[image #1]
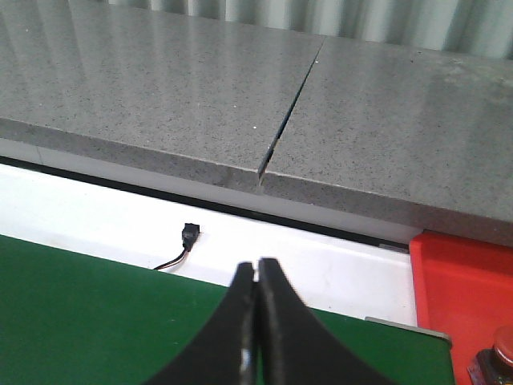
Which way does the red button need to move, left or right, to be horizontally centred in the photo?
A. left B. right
A. left
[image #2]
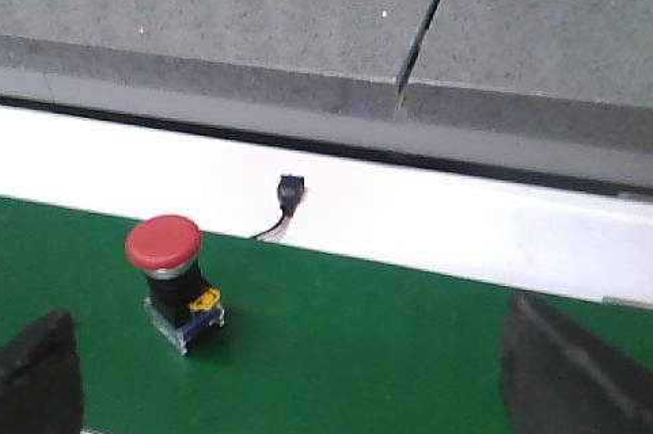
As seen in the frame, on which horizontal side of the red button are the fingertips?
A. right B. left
A. right
